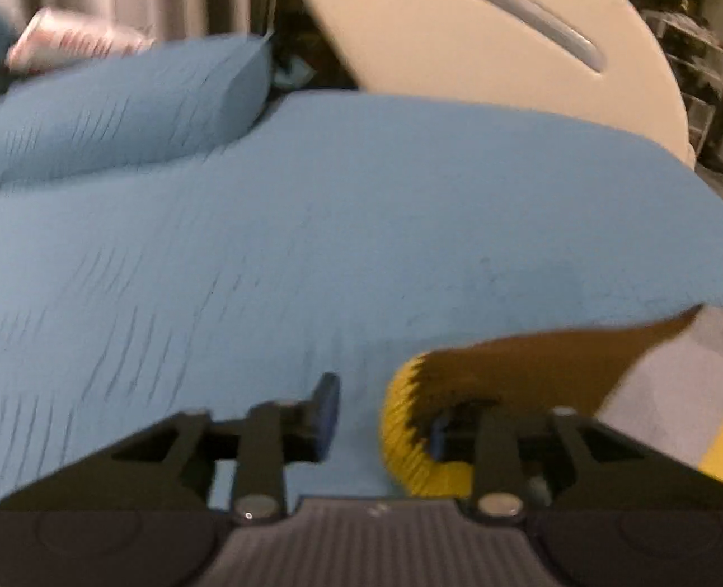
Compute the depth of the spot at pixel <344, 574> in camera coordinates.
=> 0.047 meters
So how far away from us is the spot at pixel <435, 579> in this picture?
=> 0.046 meters
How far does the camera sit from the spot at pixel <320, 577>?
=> 0.047 meters
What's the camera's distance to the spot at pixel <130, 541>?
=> 0.049 meters
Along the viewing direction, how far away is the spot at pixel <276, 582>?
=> 0.045 meters
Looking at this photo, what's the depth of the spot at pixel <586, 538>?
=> 0.049 meters
